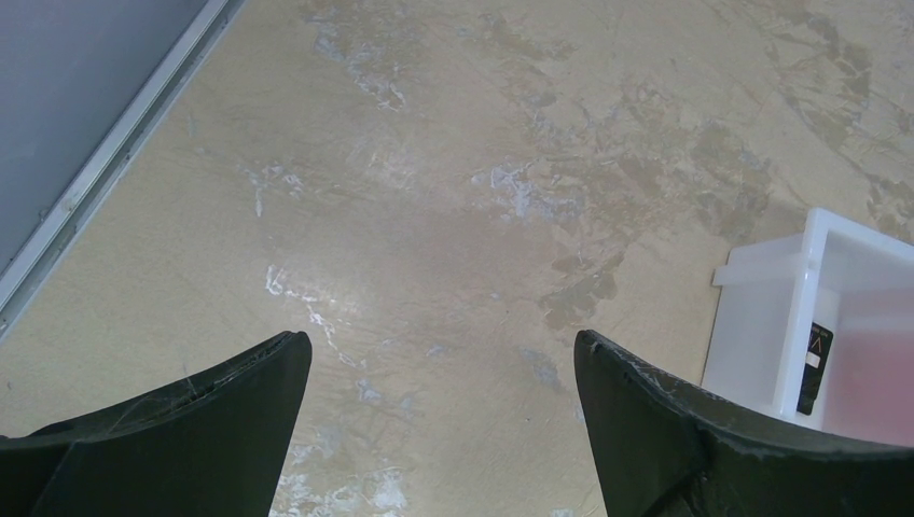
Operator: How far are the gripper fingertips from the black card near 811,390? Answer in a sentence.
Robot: The gap from the gripper tips to the black card near 811,390 is around 319 millimetres.
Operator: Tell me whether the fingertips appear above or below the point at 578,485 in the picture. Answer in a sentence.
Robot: In the picture, the fingertips are above the point at 578,485.
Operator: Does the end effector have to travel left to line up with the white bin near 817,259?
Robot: no
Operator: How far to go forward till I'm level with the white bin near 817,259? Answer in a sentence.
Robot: The along-axis distance from the fingertips to the white bin near 817,259 works out to 93 millimetres.
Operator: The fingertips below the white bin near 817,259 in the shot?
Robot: Yes.
